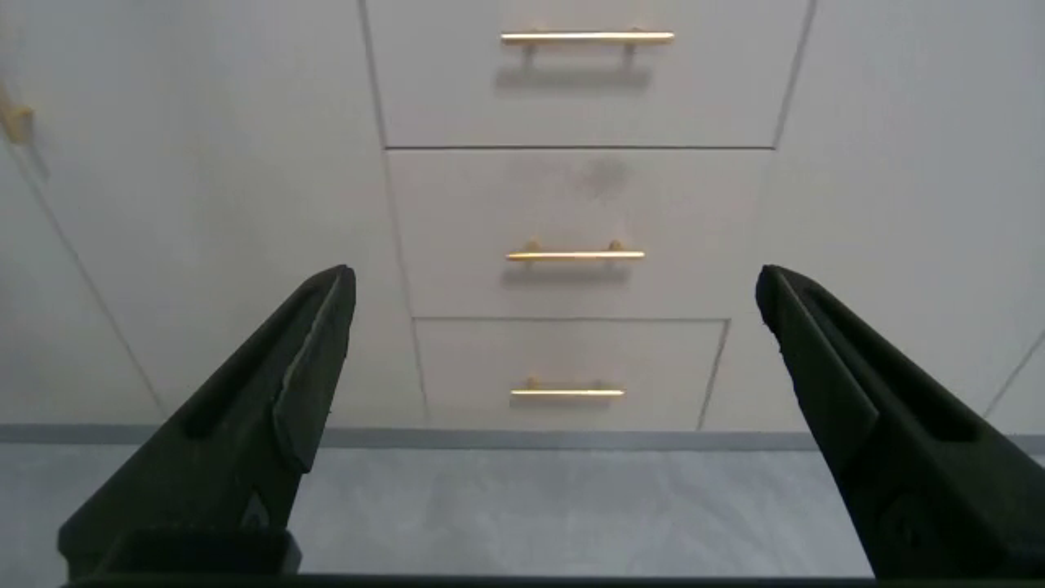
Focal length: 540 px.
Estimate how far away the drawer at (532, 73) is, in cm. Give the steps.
Physical span ≈ 40.1 cm
Edges: (376, 73), (789, 73)
Span in the image = 789 - 376 = 413 px
Distance = focal length × physical span / span in the image = 540 × 40.1 / 413 = 52.4 cm
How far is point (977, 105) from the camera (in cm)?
52.6
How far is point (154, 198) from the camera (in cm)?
61.4
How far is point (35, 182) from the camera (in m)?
0.609
